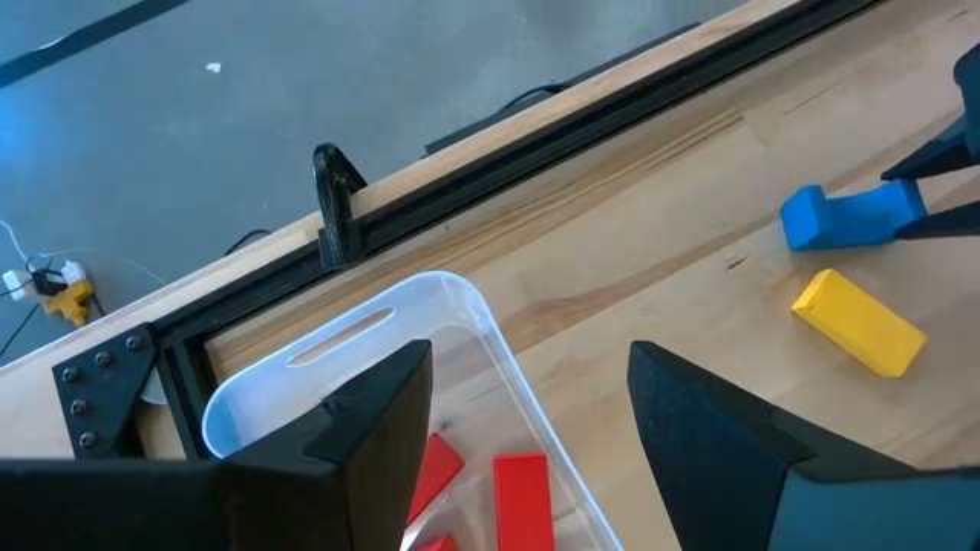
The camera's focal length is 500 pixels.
1. Shove the red block @ 525,528 toward the small yellow block @ 838,308: does it go left or right in this picture?
A. left B. right
B.
2. Suppose the small blue block @ 855,221 is to be moved into the red block @ 525,528's column of the photo. Is the needed shift toward the left?
A. yes B. no
A.
